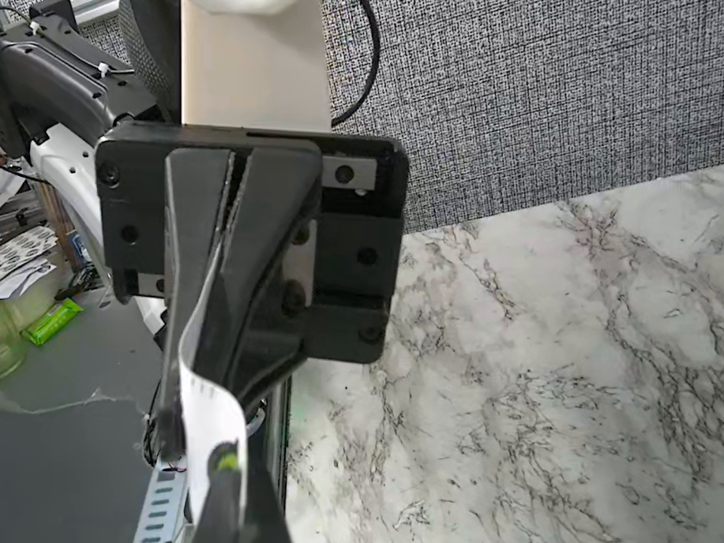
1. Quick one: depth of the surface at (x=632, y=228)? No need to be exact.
69 cm.
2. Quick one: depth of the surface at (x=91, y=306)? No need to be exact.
Maybe 81 cm.
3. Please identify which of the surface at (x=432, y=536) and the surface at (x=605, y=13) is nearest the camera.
The nearer one is the surface at (x=432, y=536).
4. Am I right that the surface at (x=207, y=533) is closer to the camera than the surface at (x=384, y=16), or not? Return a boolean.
True
